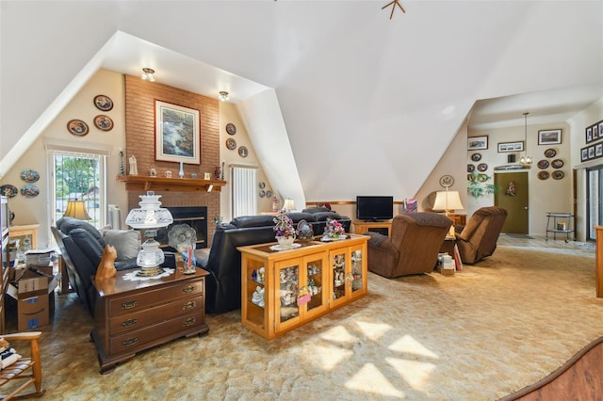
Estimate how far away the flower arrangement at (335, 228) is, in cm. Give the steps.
Edges: (323, 232), (345, 232)
Real span: about 24.4 cm
Span in the image = 345 - 323 = 22 px
Focal length: about 270 px
Depth = focal length * real span / span in the image = 270 * 24.4 / 22 = 299.5 cm
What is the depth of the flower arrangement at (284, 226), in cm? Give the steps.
Edges: (284, 213), (284, 237)
Real span: about 22.4 cm
Span in the image = 237 - 213 = 24 px
Depth = focal length * real span / span in the image = 270 * 22.4 / 24 = 252.0 cm
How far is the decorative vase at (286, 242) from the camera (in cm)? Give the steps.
Edges: (276, 239), (295, 238)
Real span: about 16.9 cm
Span in the image = sqrt((295 - 276)^2 + (239 - 238)^2) = 19 px
Depth = focal length * real span / span in the image = 270 * 16.9 / 19 = 240.2 cm
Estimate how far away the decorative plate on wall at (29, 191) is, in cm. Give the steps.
Edges: (19, 191), (39, 191)
Real span: about 30.3 cm
Span in the image = 39 - 19 = 20 px
Depth = focal length * real span / span in the image = 270 * 30.3 / 20 = 409.1 cm
